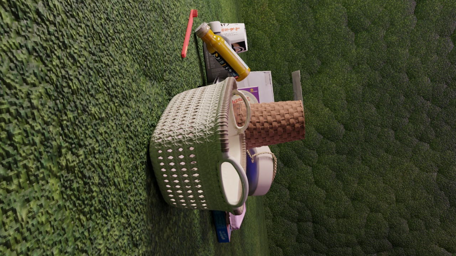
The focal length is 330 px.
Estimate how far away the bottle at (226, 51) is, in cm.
90.4
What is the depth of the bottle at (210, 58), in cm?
97.7
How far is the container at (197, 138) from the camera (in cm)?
56.3
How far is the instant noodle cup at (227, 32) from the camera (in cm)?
105.0
